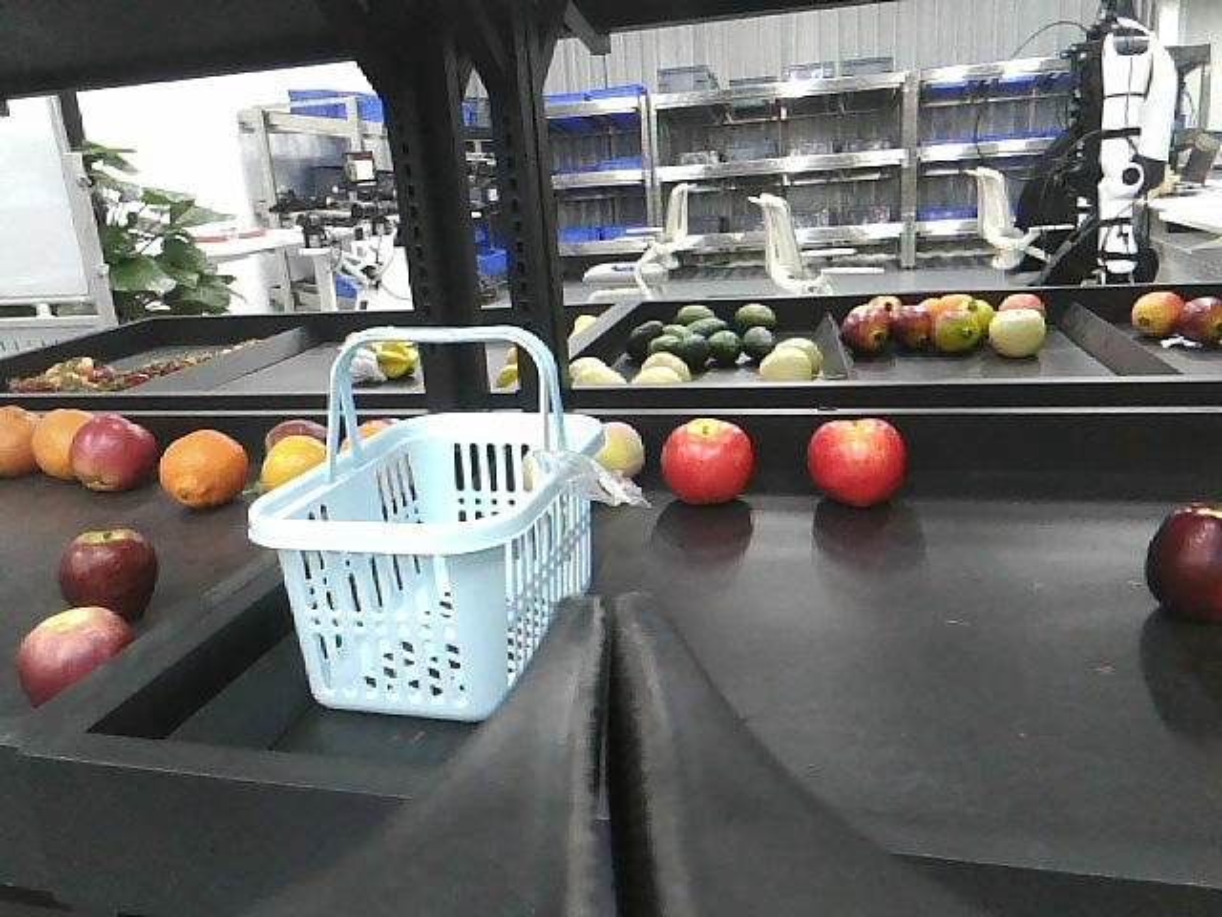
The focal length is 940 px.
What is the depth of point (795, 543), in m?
0.900
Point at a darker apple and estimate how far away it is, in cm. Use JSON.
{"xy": [111, 453], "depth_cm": 119.1}
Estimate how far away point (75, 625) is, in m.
0.680
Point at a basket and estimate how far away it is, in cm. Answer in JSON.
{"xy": [430, 549], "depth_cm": 57.4}
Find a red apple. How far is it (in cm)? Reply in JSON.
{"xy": [107, 568], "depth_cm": 80.9}
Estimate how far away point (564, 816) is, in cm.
7.0
